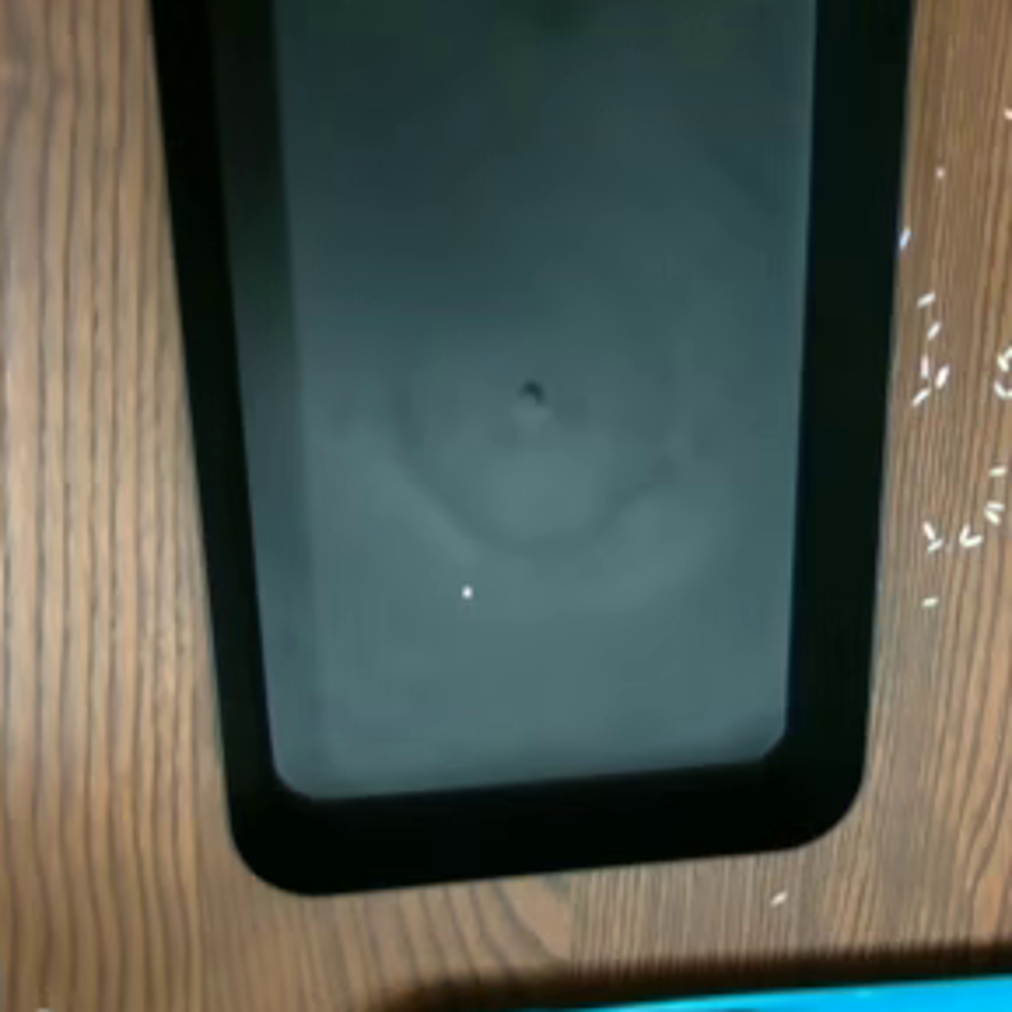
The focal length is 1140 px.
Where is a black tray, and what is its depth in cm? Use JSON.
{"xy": [530, 138], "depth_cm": 31.6}
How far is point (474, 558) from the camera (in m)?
0.344
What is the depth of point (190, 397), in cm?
31.4
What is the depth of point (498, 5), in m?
0.307
